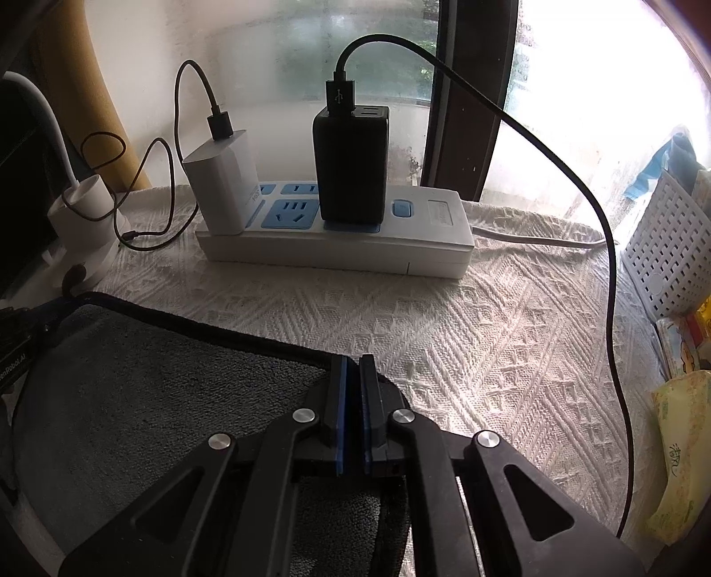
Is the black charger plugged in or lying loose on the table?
The black charger is plugged in.
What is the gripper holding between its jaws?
Nothing
Does the white power strip @ (338,240) lie beyond 100 mm of the camera?
yes
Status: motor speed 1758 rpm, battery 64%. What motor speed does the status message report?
The reported motor speed is 1758 rpm.
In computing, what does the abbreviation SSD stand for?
SSD stands for solid-state drive.
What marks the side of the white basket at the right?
Rows of small holes
